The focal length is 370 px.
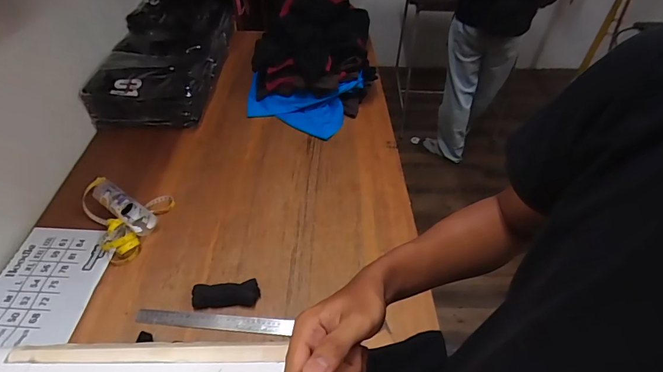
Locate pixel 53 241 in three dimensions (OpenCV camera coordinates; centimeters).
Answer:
(-62.8, 12.5, 84.7)

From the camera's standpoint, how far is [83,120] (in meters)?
1.088

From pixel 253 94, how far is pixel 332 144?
331 mm

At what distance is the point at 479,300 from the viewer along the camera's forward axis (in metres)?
0.617

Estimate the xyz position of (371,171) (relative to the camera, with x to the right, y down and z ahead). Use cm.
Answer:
(11.4, -4.4, 106.7)

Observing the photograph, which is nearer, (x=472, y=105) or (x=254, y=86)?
(x=254, y=86)

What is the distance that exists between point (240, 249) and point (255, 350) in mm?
333

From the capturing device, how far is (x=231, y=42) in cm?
141.9

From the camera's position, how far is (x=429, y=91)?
8.457ft

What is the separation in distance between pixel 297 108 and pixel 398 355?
2.583 ft

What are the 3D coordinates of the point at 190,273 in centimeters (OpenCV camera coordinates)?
(-30.5, 18.9, 81.0)

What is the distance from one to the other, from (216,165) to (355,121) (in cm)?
46.5

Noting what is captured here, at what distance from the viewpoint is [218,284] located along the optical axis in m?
0.777

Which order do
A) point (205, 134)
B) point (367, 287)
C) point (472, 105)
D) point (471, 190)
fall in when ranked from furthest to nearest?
point (471, 190), point (472, 105), point (205, 134), point (367, 287)

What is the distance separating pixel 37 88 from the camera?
3.242 feet

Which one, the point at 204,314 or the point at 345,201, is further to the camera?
the point at 345,201

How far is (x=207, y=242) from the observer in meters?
0.860

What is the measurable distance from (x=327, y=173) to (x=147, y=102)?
54.6 centimetres

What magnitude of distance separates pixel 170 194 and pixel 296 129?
421 millimetres

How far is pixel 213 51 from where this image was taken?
1.308 m

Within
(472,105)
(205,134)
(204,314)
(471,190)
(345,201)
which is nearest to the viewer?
(204,314)

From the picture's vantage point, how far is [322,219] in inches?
36.20

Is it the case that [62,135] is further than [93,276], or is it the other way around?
[62,135]
